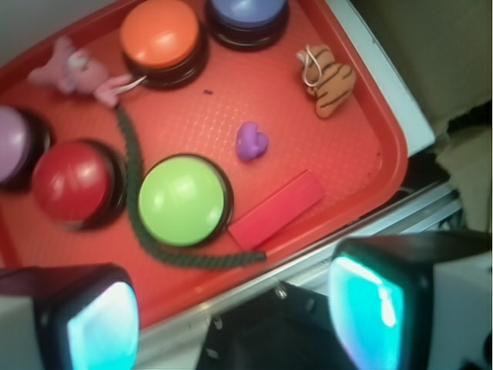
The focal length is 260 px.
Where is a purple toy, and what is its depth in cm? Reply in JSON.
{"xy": [252, 142], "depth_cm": 21.9}
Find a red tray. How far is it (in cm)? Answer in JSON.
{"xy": [353, 149], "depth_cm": 24.8}
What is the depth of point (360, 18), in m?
0.264
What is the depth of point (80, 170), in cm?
21.2
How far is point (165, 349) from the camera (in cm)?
22.6
